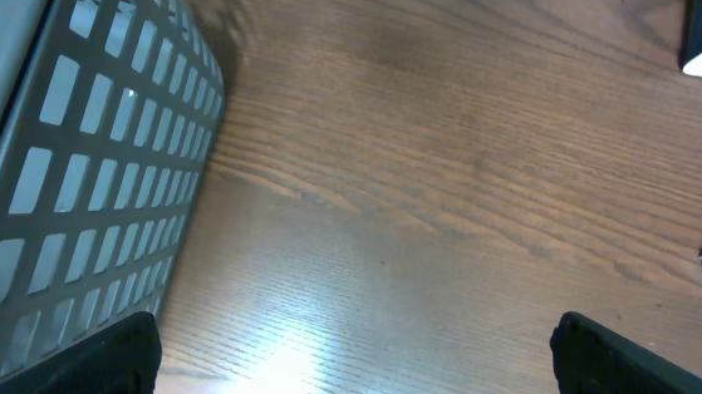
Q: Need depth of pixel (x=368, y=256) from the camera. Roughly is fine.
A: The camera sees pixel (x=368, y=256) at a depth of 38 centimetres.
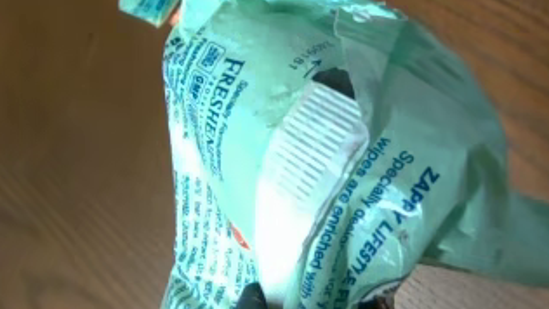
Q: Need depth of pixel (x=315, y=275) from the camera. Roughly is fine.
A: The camera sees pixel (x=315, y=275) at a depth of 8 centimetres.
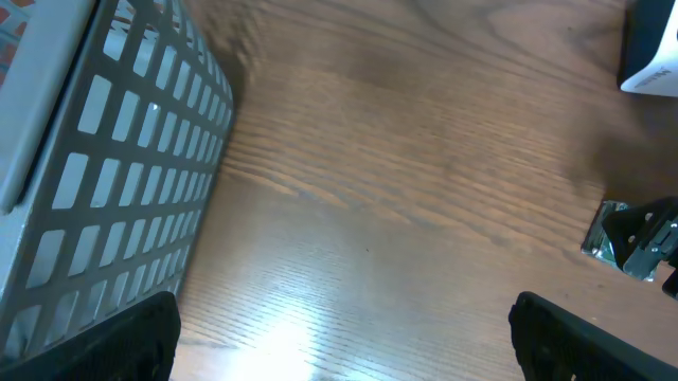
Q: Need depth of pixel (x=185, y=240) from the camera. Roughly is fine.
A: The camera sees pixel (x=185, y=240) at a depth of 33 centimetres.
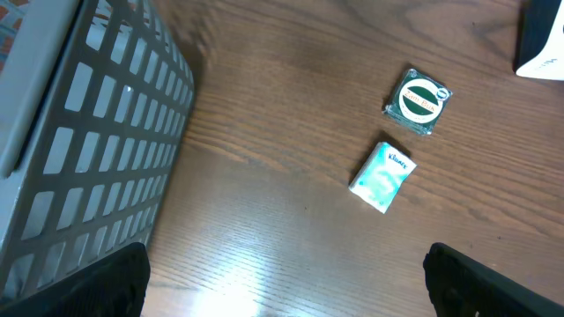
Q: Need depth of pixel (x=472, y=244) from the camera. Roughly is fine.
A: The camera sees pixel (x=472, y=244) at a depth of 37 centimetres.
